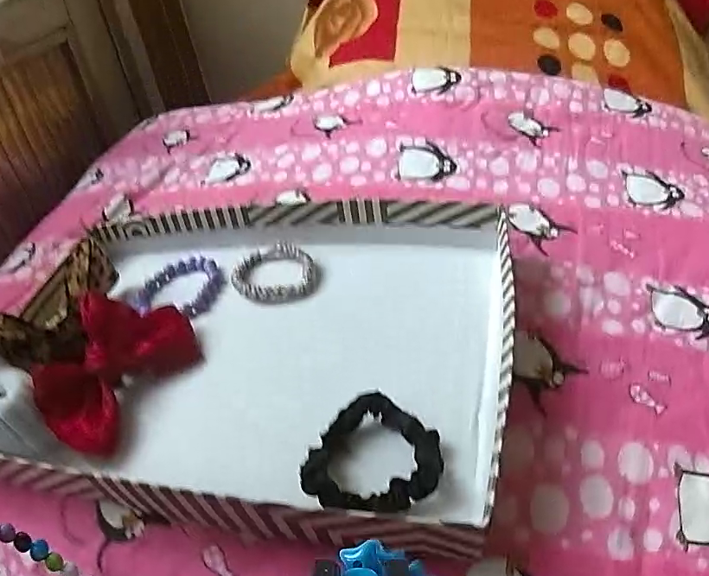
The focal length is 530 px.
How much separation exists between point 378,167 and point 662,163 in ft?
0.83

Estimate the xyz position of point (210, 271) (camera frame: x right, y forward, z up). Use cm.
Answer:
(-10.2, 37.5, 1.5)

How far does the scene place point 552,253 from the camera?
1.165ft

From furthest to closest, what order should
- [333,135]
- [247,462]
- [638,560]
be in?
1. [333,135]
2. [247,462]
3. [638,560]

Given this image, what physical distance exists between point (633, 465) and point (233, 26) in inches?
35.63

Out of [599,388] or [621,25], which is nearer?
[599,388]

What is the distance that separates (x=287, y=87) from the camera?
2.362 ft

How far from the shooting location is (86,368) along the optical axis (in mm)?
280

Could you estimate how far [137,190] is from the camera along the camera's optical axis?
1.704 ft

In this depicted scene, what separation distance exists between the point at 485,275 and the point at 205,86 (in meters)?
0.80

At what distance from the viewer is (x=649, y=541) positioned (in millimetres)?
189

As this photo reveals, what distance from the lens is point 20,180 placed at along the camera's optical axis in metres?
0.63

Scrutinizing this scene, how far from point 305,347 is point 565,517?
171 millimetres

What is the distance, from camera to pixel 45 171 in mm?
678

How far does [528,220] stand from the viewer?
1.271ft

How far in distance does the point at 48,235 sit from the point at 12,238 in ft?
0.69

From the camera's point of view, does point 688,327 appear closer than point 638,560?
No

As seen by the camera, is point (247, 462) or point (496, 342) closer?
point (247, 462)

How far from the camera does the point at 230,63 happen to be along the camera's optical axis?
904mm

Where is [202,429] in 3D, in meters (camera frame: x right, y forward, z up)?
(-0.081, 0.269, -0.073)

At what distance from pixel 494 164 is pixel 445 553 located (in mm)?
340

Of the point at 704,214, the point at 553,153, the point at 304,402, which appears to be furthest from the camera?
the point at 553,153

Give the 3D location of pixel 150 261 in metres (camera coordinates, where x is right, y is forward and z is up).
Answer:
(-0.164, 0.414, 0.028)
